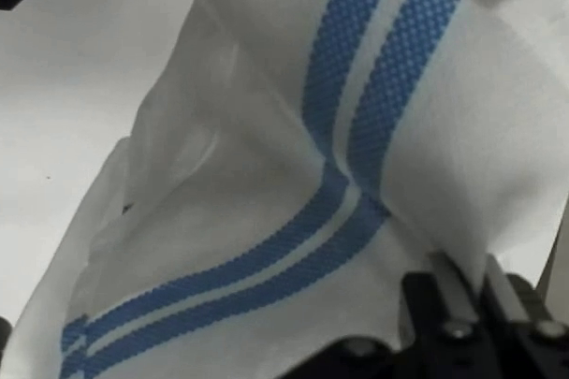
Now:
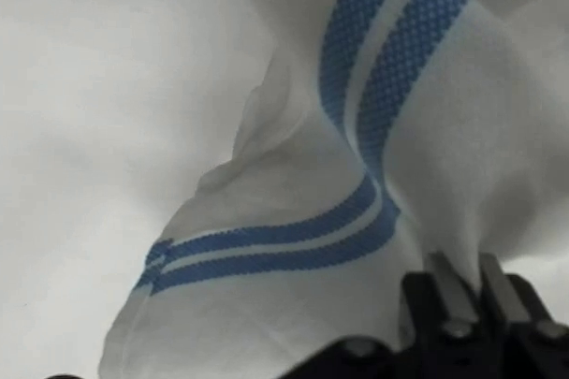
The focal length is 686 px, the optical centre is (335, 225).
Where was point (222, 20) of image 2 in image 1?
[20, 67]
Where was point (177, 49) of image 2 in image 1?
out of view
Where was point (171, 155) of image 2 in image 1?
[10, 179]
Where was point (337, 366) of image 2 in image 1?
on the gripper
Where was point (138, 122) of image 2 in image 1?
out of view
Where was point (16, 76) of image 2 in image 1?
out of view
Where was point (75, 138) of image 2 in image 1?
out of view
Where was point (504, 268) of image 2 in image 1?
moved
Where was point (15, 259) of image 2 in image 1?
out of view
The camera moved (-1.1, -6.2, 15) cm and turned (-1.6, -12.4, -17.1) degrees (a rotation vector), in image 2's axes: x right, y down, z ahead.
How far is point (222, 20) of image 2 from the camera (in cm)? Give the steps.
In image 1: (20, 67)
Lens distortion: small
Without the rotation = (20, 67) rotated by (1.6, 12.4, 17.1) degrees = (240, -2)
Parallax in y = -2 - 20 = -22 px
Pixels from centre = -2 - 225 = -227 px
Depth = (focal length * move down - pixels from centre * move ahead) / parallax = (686 * (-6.2) - (-227) * 15) / (-22) = (-4253.2 - (-3405)) / (-22) = -848.2 / (-22) = 38.6 cm
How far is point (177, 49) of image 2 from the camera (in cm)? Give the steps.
In image 1: out of view, so can't triangulate
Estimated depth ~ 37.8 cm
